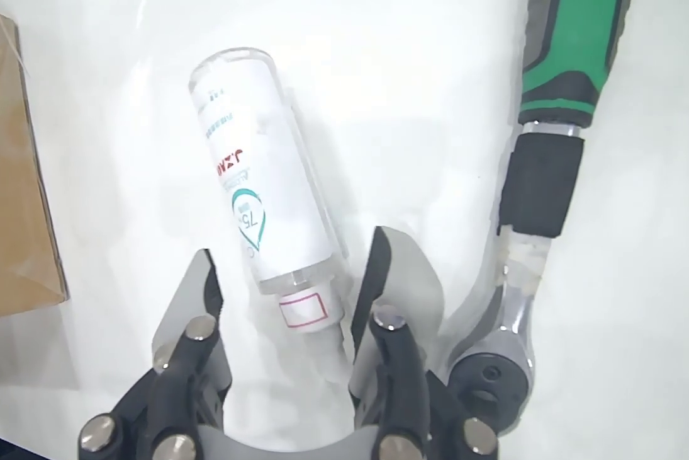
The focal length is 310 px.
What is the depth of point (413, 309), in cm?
9.0
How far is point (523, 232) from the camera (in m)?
0.102
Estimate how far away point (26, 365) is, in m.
0.277
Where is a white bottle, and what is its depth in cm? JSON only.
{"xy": [248, 122], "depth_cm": 11.2}
